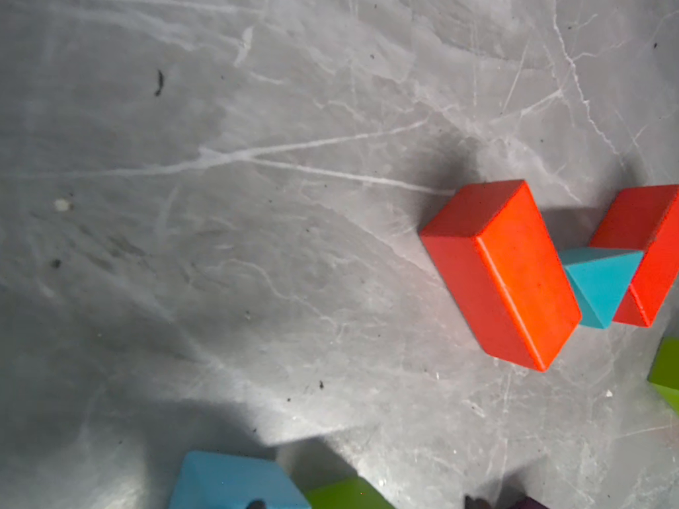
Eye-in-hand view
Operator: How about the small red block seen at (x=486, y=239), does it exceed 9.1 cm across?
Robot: No
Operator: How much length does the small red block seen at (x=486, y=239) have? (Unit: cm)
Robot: ~6.7 cm
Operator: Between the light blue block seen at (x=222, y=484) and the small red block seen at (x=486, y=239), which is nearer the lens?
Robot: The light blue block
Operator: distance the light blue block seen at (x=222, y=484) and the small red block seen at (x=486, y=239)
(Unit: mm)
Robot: ~98 mm
